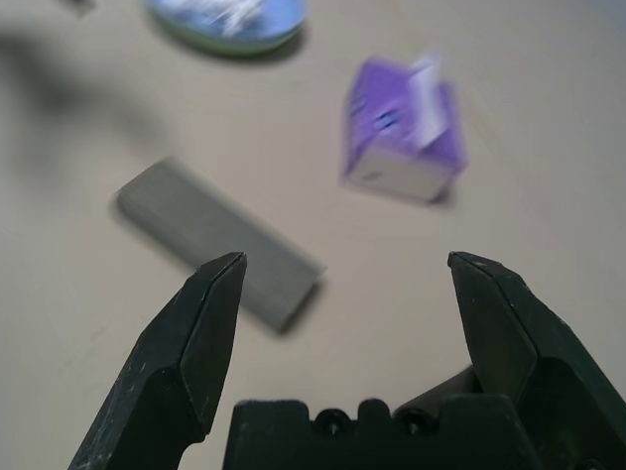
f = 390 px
viewer distance to pixel (66, 33): 39 centimeters
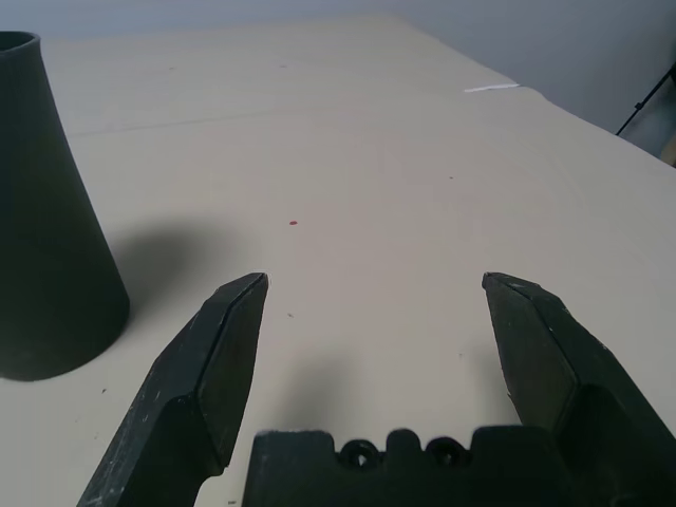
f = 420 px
viewer distance to pixel (531, 475): 6 centimeters
